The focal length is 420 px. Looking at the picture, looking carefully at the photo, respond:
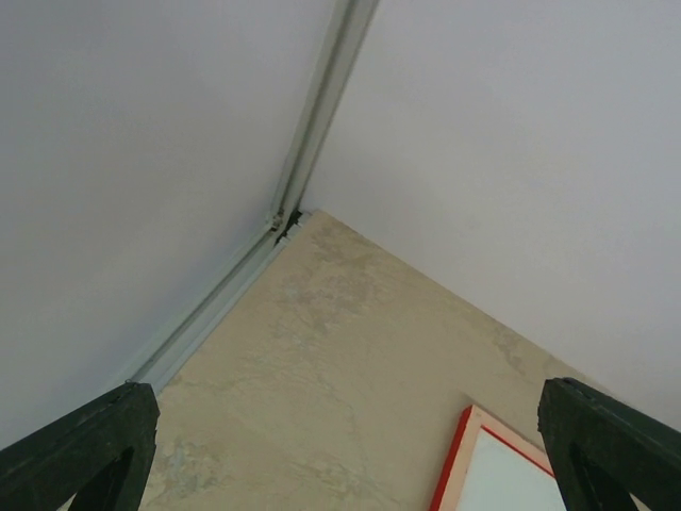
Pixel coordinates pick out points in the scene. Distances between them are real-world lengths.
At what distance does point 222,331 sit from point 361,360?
0.497 feet

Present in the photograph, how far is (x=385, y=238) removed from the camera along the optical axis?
1.847 feet

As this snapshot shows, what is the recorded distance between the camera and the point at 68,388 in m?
0.320

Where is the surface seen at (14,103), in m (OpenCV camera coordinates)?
(-0.123, -0.058, 0.155)

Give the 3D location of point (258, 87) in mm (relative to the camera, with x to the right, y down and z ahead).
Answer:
(-66, -134, 327)

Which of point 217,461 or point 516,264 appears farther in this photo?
point 516,264

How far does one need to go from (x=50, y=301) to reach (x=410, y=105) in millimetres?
361

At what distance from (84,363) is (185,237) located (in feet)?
0.414

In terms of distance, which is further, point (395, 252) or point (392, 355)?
point (395, 252)

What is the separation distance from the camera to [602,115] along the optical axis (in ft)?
1.201

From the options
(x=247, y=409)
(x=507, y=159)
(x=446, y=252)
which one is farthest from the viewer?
(x=446, y=252)

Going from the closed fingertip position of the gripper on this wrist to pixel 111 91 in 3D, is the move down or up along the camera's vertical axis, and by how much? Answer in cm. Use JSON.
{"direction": "up", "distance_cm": 11.2}

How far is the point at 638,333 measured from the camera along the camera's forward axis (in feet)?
1.601

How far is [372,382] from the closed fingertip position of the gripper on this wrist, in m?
0.368

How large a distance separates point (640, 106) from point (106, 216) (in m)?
0.421

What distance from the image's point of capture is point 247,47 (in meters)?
0.279

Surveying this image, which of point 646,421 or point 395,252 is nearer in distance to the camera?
point 646,421

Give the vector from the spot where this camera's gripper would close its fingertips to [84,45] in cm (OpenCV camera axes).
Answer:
(-10.6, -12.0, 7.2)

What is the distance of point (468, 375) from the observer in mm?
494

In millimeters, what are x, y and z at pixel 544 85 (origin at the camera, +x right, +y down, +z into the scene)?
(182, -154, 371)

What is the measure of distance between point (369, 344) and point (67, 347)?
293 mm

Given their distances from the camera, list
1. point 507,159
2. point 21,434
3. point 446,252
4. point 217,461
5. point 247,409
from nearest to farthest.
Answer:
point 21,434 < point 217,461 < point 247,409 < point 507,159 < point 446,252

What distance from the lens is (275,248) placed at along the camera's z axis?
526 mm

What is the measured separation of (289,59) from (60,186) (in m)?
0.221

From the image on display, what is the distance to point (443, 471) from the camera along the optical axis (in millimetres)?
413

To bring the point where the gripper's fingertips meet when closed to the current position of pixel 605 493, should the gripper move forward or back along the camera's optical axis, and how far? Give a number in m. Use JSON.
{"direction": "back", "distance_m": 0.018}

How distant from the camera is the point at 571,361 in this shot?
55.7 centimetres
